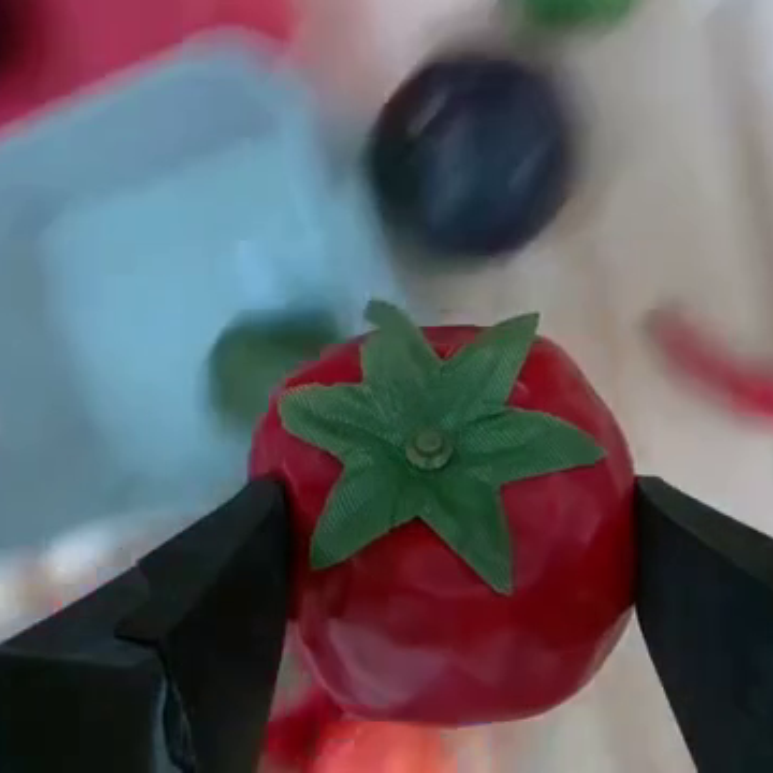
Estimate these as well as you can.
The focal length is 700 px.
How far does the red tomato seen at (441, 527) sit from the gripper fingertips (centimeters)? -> 1.9 centimeters.
